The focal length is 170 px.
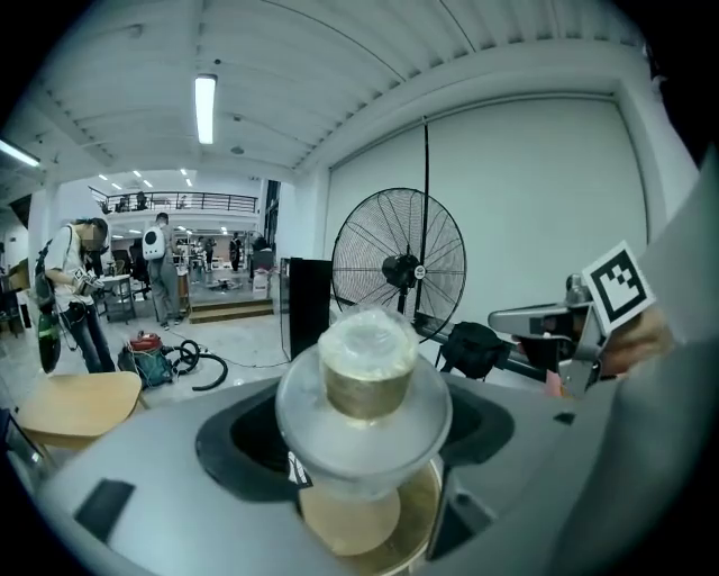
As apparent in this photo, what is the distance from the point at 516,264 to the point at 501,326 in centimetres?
122.0

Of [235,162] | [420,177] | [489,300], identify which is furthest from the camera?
[235,162]

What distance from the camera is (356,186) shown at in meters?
2.087

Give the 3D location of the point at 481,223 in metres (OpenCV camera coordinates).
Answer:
(0.938, -0.525, 1.100)

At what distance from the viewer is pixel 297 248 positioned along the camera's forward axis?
3.200 m

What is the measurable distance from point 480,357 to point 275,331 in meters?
2.463

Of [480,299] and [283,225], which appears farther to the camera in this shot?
[283,225]

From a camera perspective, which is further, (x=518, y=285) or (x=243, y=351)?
(x=243, y=351)

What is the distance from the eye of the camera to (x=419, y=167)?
4.592ft

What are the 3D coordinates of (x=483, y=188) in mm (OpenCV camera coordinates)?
(964, -803, 1034)

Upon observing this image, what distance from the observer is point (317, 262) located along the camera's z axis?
4.889 feet

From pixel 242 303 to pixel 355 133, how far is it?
3.296 metres

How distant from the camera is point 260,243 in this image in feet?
17.866

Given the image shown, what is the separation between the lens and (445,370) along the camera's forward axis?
116.7cm

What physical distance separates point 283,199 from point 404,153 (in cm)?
345.1

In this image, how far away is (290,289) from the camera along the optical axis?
1386 mm

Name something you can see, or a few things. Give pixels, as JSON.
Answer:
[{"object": "container", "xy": [364, 377]}]

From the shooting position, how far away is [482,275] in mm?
1149
